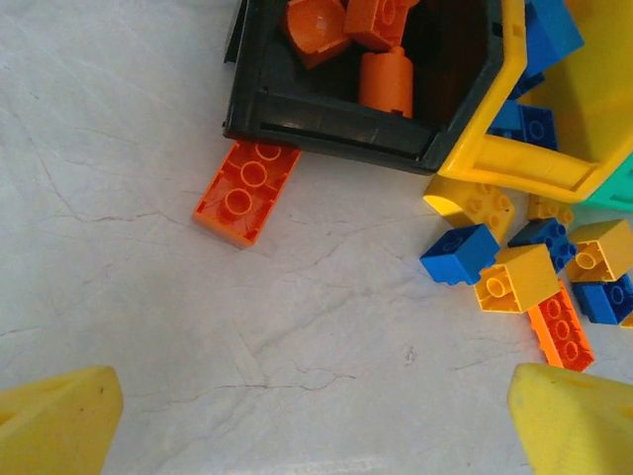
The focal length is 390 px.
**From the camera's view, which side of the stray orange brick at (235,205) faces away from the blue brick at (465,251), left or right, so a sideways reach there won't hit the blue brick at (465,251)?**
Left.

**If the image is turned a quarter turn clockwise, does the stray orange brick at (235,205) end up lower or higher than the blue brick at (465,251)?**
Higher.

